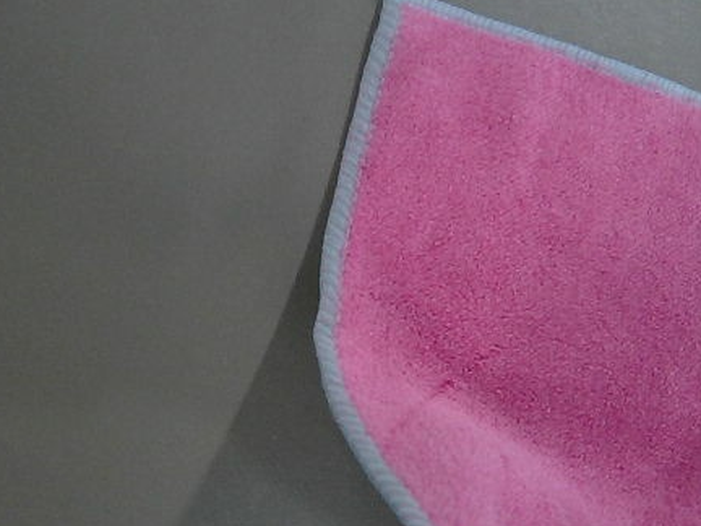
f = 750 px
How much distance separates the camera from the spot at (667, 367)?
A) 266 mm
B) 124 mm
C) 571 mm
A)
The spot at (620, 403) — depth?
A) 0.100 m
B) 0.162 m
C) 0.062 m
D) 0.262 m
D)
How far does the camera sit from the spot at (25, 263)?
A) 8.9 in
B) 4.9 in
A)
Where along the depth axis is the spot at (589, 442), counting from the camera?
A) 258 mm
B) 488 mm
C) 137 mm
A)
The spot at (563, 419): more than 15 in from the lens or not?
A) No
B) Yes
A)
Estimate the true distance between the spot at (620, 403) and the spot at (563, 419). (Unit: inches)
0.9 in
